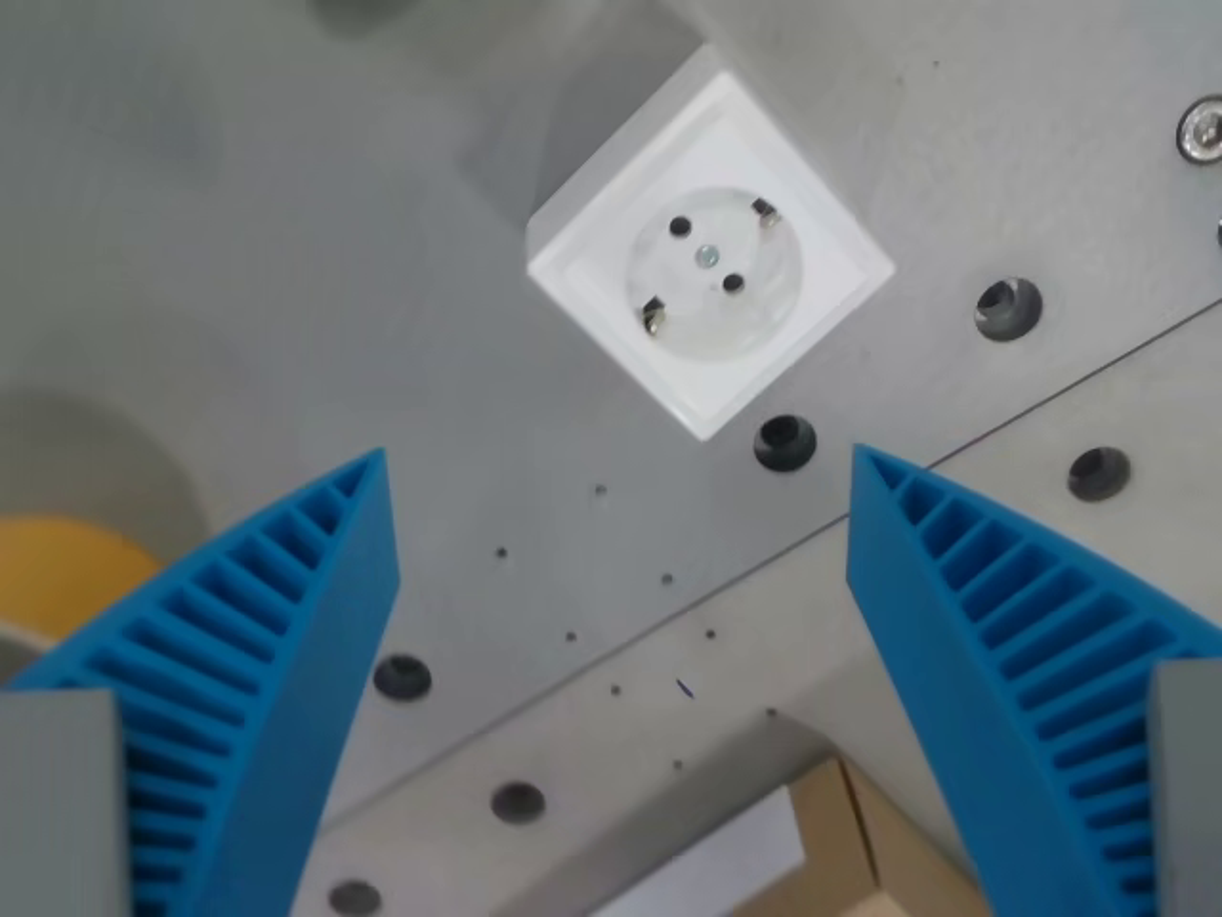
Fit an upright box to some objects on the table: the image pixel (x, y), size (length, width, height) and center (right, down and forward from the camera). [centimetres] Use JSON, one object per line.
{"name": "white power socket", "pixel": [697, 245], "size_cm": [6.2, 6.1, 5.2], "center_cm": [2.1, -5.4, 28.2]}

